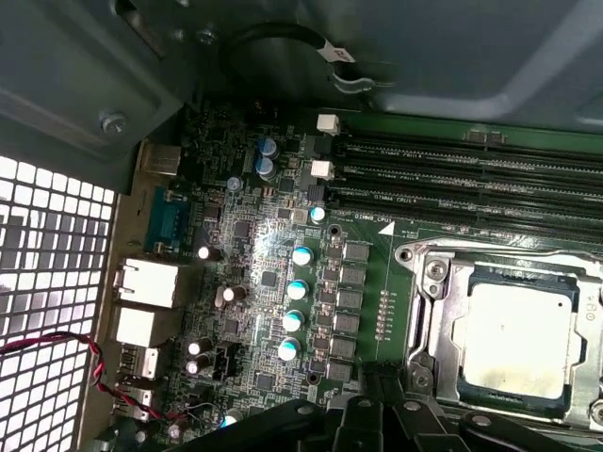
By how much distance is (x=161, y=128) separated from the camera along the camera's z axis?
16.4 cm

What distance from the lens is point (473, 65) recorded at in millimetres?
131

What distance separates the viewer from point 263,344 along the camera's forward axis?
6.65 inches

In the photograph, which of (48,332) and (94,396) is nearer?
(48,332)

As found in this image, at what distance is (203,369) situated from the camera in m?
0.164

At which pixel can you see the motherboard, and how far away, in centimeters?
(274, 273), 17.0 centimeters

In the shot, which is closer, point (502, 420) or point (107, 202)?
point (502, 420)

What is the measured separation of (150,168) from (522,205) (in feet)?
0.519

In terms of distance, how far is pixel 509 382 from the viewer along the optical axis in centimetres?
14.7

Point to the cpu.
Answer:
(517, 342)

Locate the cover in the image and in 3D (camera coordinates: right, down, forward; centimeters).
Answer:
(443, 312), at (6.0, 3.3, 15.4)

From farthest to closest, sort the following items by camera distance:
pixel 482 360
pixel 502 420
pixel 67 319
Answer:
1. pixel 482 360
2. pixel 67 319
3. pixel 502 420

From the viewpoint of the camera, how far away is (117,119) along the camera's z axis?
0.364 ft

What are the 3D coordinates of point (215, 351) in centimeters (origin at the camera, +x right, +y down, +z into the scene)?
(-3.6, 5.1, 16.1)

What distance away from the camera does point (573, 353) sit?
0.146 meters

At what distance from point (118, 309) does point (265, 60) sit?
0.113 metres

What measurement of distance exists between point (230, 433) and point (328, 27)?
4.90 inches

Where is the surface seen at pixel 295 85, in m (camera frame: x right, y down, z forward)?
(-0.002, -0.063, 0.159)

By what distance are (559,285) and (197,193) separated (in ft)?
0.532

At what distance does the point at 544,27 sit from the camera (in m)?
0.106
